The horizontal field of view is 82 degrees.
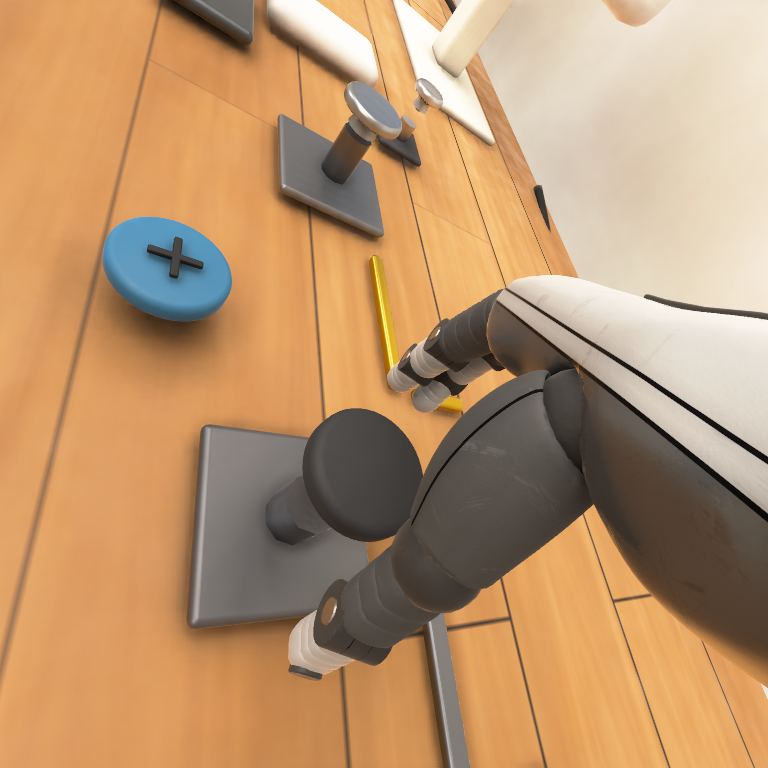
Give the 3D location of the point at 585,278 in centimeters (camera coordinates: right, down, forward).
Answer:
(41.6, -21.8, 91.7)

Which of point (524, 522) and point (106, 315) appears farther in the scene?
point (106, 315)

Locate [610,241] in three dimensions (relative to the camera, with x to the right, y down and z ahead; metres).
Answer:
(0.453, -0.285, 0.887)

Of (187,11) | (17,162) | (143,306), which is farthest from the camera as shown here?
(187,11)

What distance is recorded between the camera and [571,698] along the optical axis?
0.290 m

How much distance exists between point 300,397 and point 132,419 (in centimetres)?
9.3

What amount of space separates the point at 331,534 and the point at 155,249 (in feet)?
0.544

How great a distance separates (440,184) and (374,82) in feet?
0.466

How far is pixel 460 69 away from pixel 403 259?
1.779 feet

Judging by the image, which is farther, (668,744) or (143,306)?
(668,744)

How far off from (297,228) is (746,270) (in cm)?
72.0

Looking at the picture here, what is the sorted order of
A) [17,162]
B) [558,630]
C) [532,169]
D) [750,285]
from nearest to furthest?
[17,162]
[558,630]
[750,285]
[532,169]

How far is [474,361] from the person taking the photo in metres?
0.191

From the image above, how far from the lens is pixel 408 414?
32.4 cm

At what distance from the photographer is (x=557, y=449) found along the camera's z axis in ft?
0.258

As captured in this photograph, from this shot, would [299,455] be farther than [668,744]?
No

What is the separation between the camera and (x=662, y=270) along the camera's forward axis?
79.4 cm

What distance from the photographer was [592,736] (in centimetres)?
28.5

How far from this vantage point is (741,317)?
0.069 m

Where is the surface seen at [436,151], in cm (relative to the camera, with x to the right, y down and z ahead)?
(7.0, -31.1, 59.5)

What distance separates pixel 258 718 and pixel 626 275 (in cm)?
90.7

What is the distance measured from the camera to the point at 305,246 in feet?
1.130

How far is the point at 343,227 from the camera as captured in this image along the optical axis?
1.267 feet
